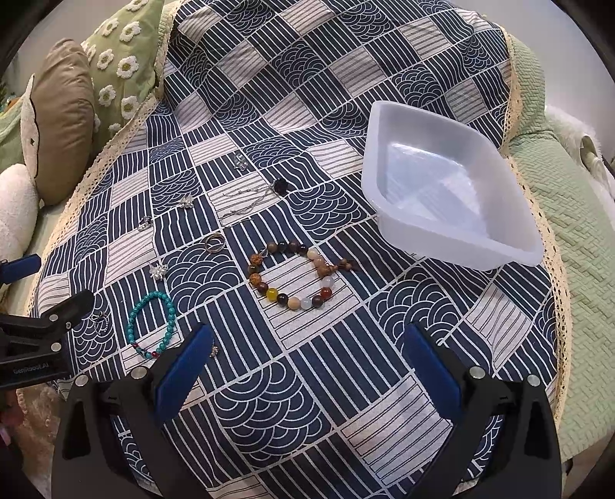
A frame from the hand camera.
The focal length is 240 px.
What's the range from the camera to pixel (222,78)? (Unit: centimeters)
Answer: 32.8 cm.
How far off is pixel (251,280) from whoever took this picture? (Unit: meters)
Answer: 0.200 m.
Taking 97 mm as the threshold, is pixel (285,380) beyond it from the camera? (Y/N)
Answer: Y.
